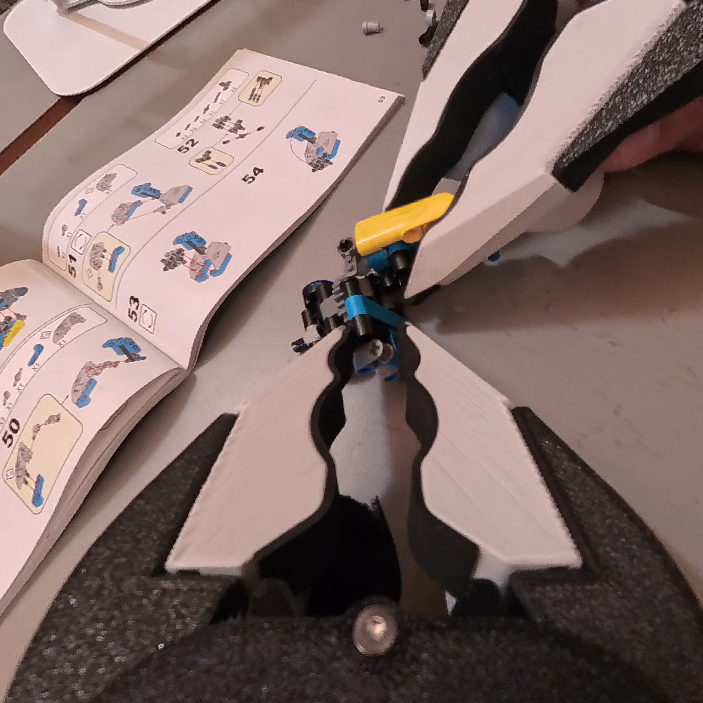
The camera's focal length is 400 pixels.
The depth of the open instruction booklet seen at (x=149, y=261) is 207 mm.
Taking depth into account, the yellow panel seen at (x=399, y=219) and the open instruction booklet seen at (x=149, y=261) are 131 mm apart.
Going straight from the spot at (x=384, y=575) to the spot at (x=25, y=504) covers 152 mm.
